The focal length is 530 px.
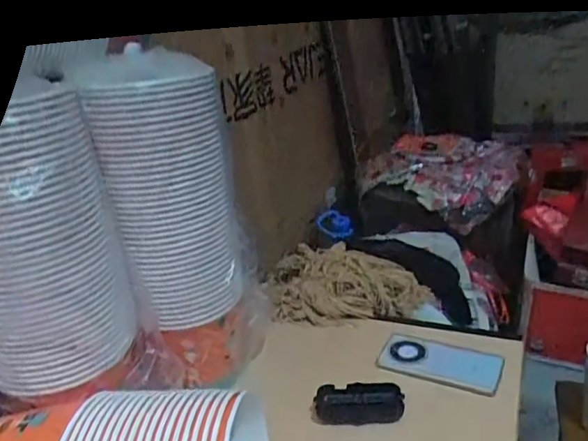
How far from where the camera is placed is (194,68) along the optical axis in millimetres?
647

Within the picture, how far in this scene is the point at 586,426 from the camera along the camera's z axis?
800 millimetres

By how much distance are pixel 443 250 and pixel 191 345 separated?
0.795 metres

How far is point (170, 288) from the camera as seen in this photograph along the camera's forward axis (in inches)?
25.17

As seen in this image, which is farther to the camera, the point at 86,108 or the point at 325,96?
the point at 325,96

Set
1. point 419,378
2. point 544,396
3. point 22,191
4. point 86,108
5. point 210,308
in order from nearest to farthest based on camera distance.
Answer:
point 22,191 < point 86,108 < point 210,308 < point 419,378 < point 544,396

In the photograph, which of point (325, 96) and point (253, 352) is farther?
point (325, 96)

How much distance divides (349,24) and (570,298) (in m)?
0.836

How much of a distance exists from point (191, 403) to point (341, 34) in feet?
3.265

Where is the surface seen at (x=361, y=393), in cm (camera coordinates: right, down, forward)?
(8.7, 22.3, 68.0)

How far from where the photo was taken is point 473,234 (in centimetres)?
165.3

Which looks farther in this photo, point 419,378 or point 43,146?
point 419,378

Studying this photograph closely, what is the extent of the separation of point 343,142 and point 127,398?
1.169 m

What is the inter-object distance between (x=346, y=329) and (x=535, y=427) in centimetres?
81.0

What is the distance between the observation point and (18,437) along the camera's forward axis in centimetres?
50.8

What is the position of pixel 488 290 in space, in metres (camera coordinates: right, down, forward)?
(0.465, 0.167, 1.262)

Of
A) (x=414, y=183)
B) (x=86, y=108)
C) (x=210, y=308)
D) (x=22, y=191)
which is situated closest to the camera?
(x=22, y=191)

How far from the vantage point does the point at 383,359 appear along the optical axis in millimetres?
757

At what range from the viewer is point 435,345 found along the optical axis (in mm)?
779

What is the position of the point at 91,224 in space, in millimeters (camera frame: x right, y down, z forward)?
(-219, 4, 571)

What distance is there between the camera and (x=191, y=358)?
0.681 meters

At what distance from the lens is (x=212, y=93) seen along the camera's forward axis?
1.993ft

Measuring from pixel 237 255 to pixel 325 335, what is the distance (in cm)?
25.0
